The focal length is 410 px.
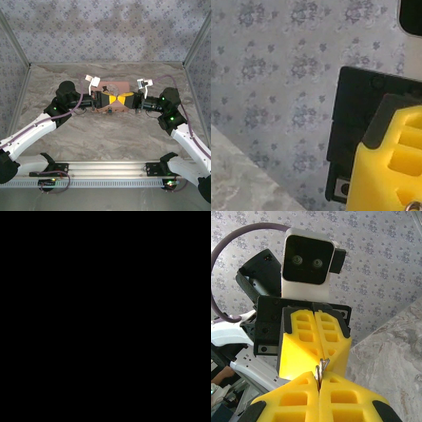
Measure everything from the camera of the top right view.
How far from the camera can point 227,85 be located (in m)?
0.718

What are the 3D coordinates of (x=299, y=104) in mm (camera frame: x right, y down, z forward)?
(-27, 0, 699)

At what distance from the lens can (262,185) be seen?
0.683 meters

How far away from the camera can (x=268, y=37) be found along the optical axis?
2.225 feet

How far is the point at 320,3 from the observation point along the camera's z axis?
64.2 cm

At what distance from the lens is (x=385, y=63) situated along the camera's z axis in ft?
2.116

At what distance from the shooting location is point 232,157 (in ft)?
2.223

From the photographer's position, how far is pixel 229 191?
0.621 meters

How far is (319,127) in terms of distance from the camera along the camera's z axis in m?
0.701

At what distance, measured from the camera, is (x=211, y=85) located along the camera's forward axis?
72.5 centimetres
